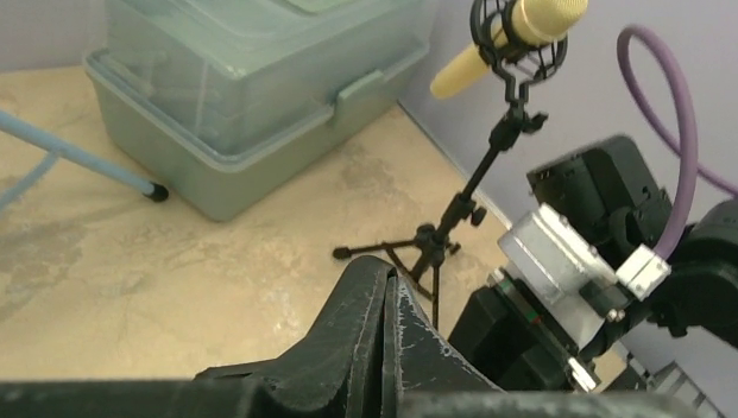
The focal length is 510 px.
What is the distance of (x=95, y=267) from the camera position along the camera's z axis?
527 millimetres

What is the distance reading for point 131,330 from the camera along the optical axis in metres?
0.50

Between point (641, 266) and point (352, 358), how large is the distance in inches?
7.11

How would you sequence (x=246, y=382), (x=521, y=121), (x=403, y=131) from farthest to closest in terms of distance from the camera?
(x=403, y=131) > (x=521, y=121) > (x=246, y=382)

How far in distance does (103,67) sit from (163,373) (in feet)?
1.02

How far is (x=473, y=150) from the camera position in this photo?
828 millimetres

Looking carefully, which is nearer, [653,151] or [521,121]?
[521,121]

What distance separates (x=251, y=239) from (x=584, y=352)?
41.7 centimetres

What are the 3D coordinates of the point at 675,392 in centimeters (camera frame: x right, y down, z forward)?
(39.1, 23.4, 62.1)

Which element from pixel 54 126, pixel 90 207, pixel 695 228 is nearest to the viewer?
pixel 695 228

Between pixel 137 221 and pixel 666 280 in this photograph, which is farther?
pixel 137 221

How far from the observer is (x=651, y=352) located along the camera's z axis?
662mm

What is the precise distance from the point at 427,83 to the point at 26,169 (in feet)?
1.88

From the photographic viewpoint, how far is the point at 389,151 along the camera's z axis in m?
0.77

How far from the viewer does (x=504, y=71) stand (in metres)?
0.43

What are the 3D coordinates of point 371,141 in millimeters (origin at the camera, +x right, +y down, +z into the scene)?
(5, -101, 773)

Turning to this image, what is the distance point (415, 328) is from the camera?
9.9 centimetres

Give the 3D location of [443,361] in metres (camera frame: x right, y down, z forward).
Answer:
(0.012, 0.025, 0.083)

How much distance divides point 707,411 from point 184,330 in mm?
628

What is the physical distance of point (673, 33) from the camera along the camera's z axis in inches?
21.20

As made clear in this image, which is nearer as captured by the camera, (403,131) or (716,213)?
(716,213)

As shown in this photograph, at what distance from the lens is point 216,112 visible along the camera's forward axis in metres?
0.49

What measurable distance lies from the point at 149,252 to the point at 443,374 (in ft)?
1.74
